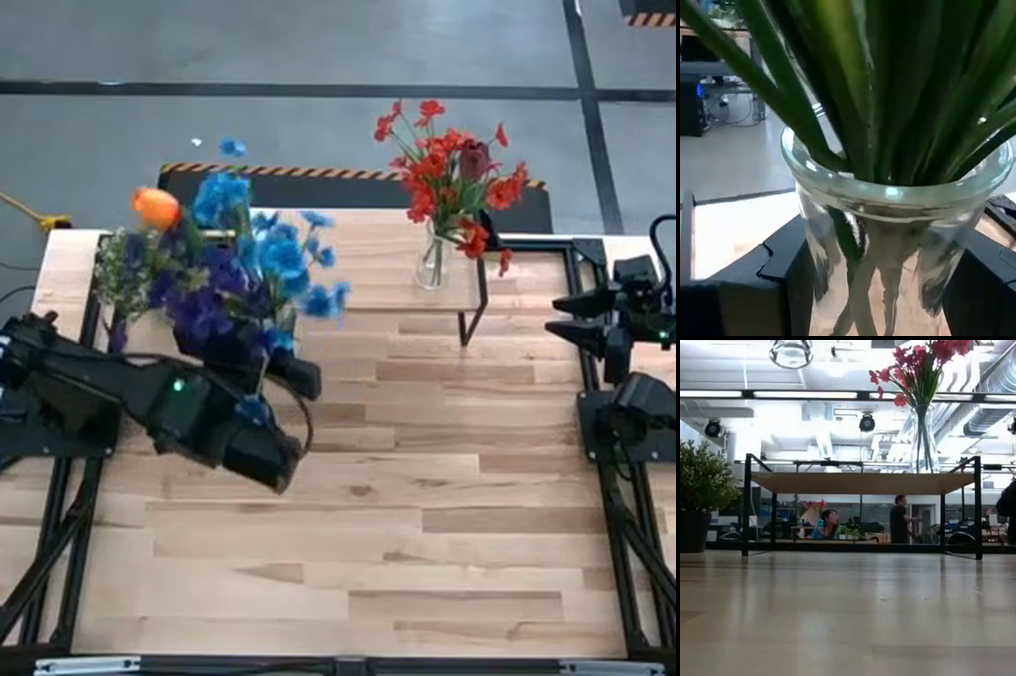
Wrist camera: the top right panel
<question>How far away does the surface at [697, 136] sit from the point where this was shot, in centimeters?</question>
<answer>271.8 centimeters.</answer>
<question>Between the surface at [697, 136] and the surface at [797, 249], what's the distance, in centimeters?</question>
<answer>298.2 centimeters.</answer>
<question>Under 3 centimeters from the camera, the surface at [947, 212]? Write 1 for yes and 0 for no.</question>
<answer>0</answer>
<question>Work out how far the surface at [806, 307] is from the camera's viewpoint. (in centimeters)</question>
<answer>8.2 centimeters.</answer>
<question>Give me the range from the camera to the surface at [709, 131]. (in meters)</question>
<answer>2.828 meters.</answer>
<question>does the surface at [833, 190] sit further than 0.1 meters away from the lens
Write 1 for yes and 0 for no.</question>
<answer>0</answer>
